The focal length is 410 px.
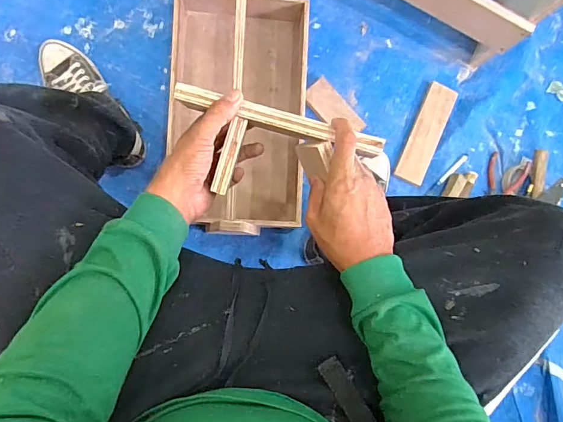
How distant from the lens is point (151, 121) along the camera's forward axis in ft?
2.93

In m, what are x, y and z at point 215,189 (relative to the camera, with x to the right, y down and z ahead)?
(-0.077, -0.024, 0.491)

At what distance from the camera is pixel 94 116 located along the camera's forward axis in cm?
64.1

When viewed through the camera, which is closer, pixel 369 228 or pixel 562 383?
pixel 369 228

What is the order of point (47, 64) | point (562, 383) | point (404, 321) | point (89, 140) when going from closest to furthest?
point (404, 321), point (89, 140), point (47, 64), point (562, 383)

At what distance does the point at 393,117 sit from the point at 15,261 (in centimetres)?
78.7

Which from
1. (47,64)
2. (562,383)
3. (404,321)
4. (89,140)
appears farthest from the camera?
(562,383)

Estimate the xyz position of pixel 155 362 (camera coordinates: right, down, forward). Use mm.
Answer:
(-126, 153, 412)

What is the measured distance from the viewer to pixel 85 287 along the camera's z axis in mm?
370

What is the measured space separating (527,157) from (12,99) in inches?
39.45

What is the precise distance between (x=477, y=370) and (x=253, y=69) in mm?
710

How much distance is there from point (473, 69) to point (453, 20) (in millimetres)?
182

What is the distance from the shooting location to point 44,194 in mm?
406

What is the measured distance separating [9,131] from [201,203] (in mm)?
195

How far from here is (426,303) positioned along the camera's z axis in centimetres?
41.2

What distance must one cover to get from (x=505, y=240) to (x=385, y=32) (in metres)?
0.66

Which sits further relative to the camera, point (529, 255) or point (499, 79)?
point (499, 79)

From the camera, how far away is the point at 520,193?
3.095ft

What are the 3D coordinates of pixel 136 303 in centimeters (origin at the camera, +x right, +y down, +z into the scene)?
(-13.7, 8.8, 39.1)

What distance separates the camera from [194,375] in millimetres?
410

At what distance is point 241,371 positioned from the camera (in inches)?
16.72

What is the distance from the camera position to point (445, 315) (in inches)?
17.39

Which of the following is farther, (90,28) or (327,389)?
(90,28)
